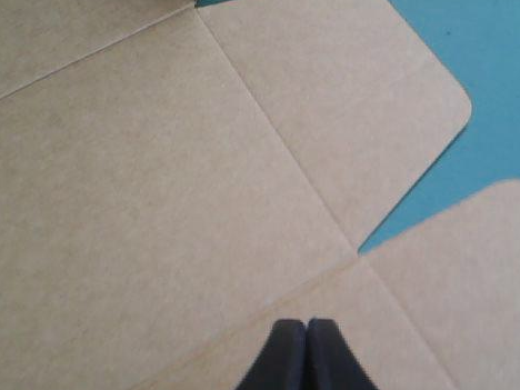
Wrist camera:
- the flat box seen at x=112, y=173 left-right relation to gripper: left
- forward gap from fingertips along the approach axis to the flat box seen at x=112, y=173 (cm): 17.0
